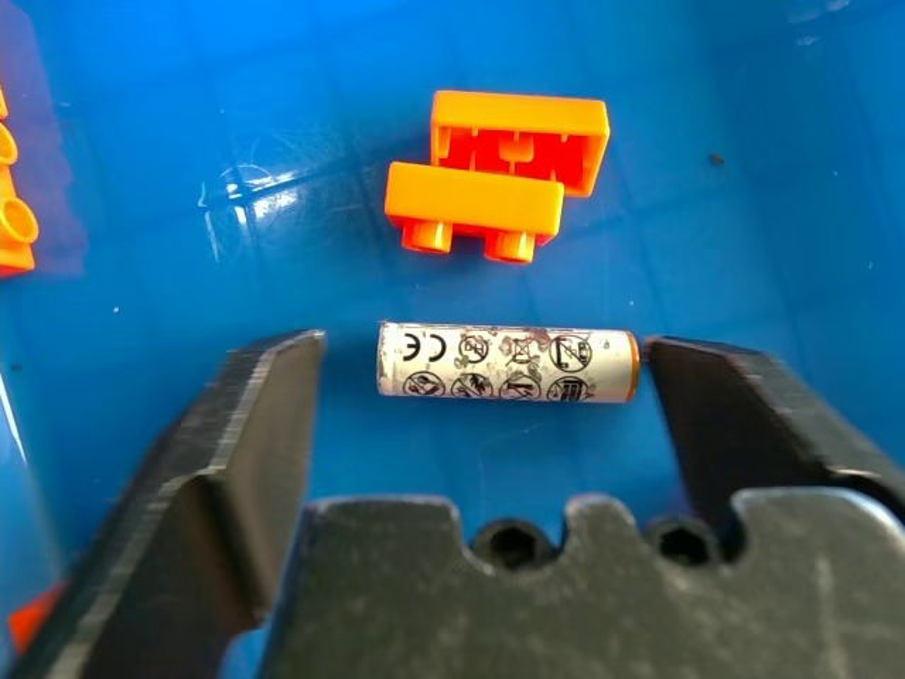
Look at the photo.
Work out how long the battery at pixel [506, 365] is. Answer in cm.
around 4.7 centimeters

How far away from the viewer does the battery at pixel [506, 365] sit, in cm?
around 10.0 centimeters

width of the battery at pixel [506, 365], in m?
around 0.013 meters

